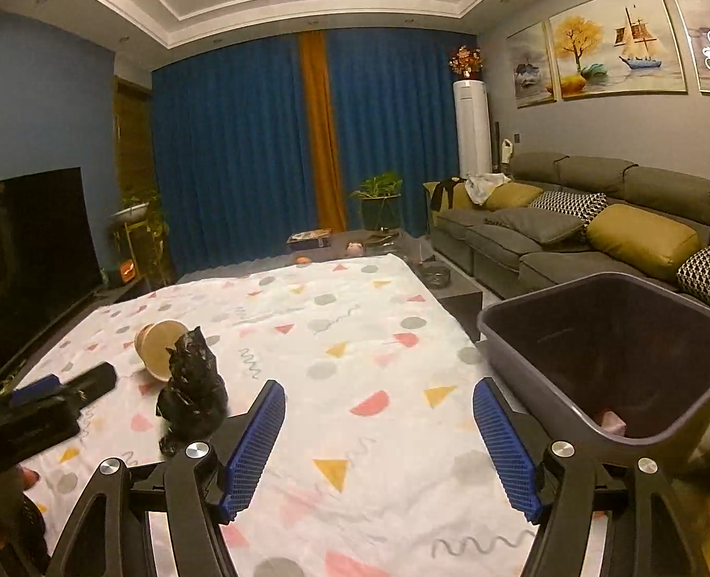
Q: Need depth of the point at (478, 301) from the camera. Round it. Use a full sentence.
A: The camera sees the point at (478, 301) at a depth of 1.0 metres.
Q: Quick one: how much further out is the point at (275, 143) than the point at (486, 196)? Round it. Use a full sentence.
A: With the point at (486, 196) set to zero depth, the point at (275, 143) sits at 0.6 metres.
Q: Depth estimate for the point at (372, 101), please. Round it. Use a full sentence.
A: The estimated depth of the point at (372, 101) from the camera is 2.9 metres.
